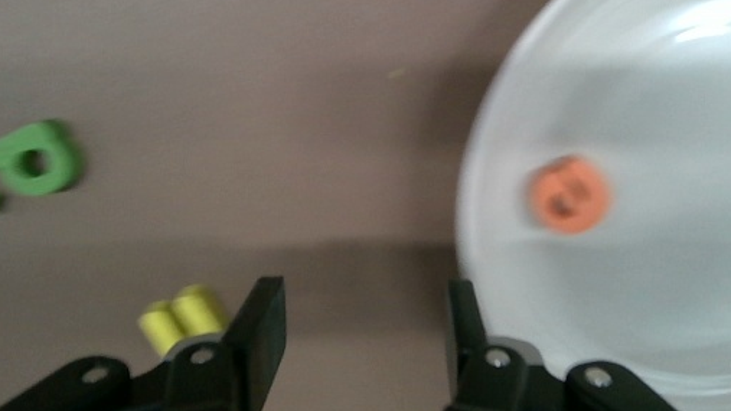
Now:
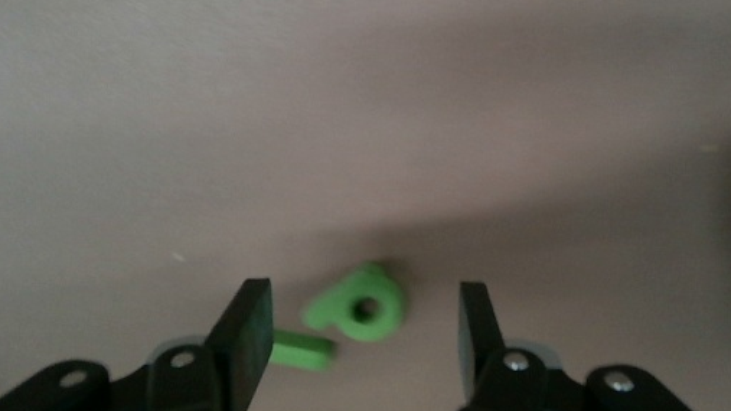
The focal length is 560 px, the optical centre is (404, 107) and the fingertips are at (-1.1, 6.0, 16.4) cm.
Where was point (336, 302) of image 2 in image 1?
[5, 152]
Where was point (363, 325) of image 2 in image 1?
[27, 179]
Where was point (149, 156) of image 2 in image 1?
out of view
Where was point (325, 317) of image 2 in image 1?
out of view
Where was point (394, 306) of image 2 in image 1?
[64, 167]
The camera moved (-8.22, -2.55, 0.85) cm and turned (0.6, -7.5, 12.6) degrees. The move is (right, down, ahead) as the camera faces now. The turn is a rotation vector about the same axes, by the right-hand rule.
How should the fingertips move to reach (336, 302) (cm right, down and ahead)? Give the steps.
Same point in image 1: (5, 152)
Lens distortion: small
Without the rotation = (5, 152) rotated by (-0.6, 7.5, -12.6) degrees = (124, 226)
Shift in x = 124 - 336 = -212 px
Pixels from centre = 124 - 404 = -280 px
Depth = (focal length × move right - pixels from centre × move ahead) / shift = (560 × (-8.22) - (-280) × 0.85) / (-212) = (-4603.2 - (-238)) / (-212) = -4365.2 / (-212) = 20.6 cm
Right of the camera = (x - centre x) × depth / focal length = (336 - 404) × 20.6 / 560 = -2.5 cm
Down from the camera = (y - centre y) × depth / focal length = (302 - 107) × 20.6 / 560 = 7.2 cm
From the fingertips = (right, down, depth) - fingertips = (-2.5, 7.2, 20.6) - (-1.1, 6.0, 16.4) = (-1.4, 1.2, 4.2) cm
Is that point where the fingertips would close? no
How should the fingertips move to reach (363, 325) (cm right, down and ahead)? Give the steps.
Same point in image 1: (27, 179)
Lens distortion: small
Without the rotation = (27, 179) rotated by (-0.6, 7.5, -12.6) degrees = (147, 247)
Shift in x = 147 - 363 = -216 px
Pixels from centre = 147 - 404 = -257 px
Depth = (focal length × move right - pixels from centre × move ahead) / shift = (560 × (-8.22) - (-257) × 0.85) / (-216) = (-4603.2 - (-218.45)) / (-216) = -4384.75 / (-216) = 20.3 cm
Right of the camera = (x - centre x) × depth / focal length = (363 - 404) × 20.3 / 560 = -1.5 cm
Down from the camera = (y - centre y) × depth / focal length = (325 - 107) × 20.3 / 560 = 7.9 cm
From the fingertips = (right, down, depth) - fingertips = (-1.5, 7.9, 20.3) - (-1.1, 6.0, 16.4) = (-0.4, 1.9, 3.9) cm
Is that point where the fingertips would close? no
